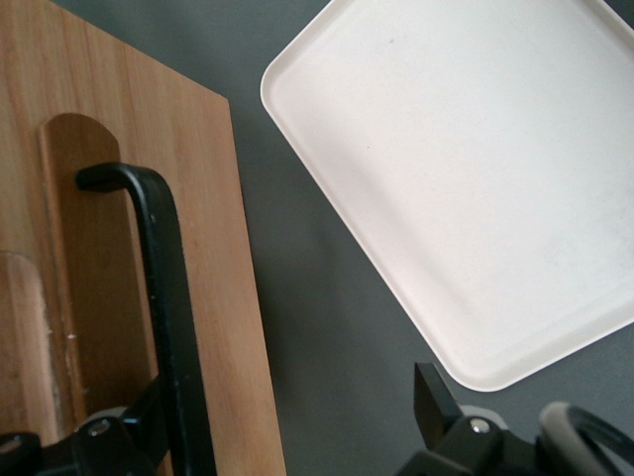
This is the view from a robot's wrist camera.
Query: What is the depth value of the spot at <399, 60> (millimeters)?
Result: About 362 mm from the camera.
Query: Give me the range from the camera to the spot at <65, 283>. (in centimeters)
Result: Depth: 13.1 cm.
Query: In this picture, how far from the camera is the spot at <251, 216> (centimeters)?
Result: Estimated at 43.0 cm.
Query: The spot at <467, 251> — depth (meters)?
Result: Close to 0.345 m.
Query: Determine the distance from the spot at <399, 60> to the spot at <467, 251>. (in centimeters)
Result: approx 19.0 cm
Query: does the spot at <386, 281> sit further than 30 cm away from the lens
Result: yes
